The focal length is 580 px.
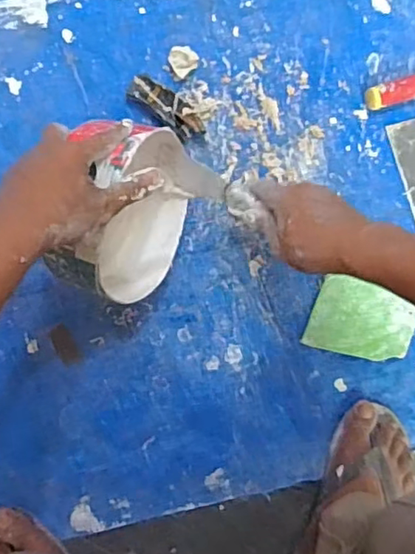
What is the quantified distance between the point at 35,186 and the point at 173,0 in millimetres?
381

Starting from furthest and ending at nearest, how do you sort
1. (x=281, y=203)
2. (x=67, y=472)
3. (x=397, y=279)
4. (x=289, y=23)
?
(x=289, y=23), (x=67, y=472), (x=281, y=203), (x=397, y=279)

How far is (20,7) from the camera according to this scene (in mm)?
680

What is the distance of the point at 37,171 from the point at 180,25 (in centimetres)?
35.0

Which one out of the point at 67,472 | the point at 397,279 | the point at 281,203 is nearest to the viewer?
the point at 397,279

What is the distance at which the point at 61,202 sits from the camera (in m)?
0.451

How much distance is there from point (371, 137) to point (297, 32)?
158 millimetres

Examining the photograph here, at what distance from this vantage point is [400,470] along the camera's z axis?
699 mm

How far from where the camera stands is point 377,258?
1.640 feet

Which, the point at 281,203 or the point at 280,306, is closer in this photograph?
the point at 281,203

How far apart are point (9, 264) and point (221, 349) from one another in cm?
34.1

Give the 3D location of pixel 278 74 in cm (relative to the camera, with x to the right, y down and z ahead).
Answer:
(8.6, -24.9, 72.8)

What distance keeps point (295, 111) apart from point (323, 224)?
0.249 meters

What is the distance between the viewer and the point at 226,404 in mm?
693

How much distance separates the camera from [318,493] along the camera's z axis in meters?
0.702

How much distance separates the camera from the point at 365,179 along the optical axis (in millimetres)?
740

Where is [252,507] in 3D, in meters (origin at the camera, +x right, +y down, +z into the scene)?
(0.052, 0.272, 0.691)

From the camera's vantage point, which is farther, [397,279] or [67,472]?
[67,472]

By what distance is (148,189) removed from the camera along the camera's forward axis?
503mm

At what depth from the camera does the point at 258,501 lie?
692mm

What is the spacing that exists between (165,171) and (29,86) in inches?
7.94

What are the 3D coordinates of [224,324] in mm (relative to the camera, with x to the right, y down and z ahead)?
(20, 57, 700)

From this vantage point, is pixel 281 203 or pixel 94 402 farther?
pixel 94 402
